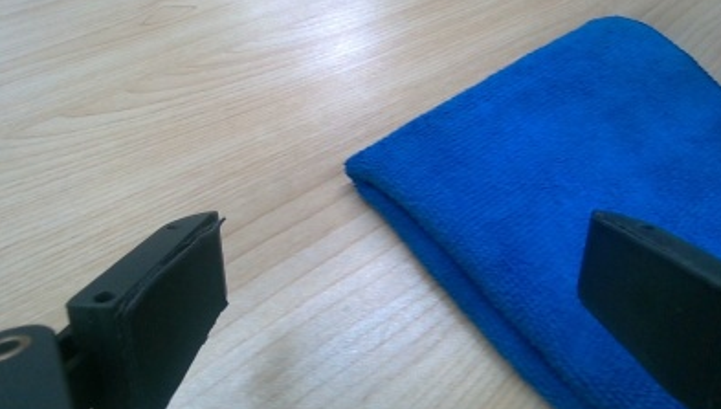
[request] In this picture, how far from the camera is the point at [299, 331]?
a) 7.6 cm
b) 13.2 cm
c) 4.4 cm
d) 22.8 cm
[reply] b) 13.2 cm
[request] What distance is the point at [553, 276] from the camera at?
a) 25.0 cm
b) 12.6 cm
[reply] b) 12.6 cm
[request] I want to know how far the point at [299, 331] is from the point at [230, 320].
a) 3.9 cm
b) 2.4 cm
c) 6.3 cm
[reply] b) 2.4 cm
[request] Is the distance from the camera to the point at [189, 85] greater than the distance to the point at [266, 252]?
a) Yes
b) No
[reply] a) Yes
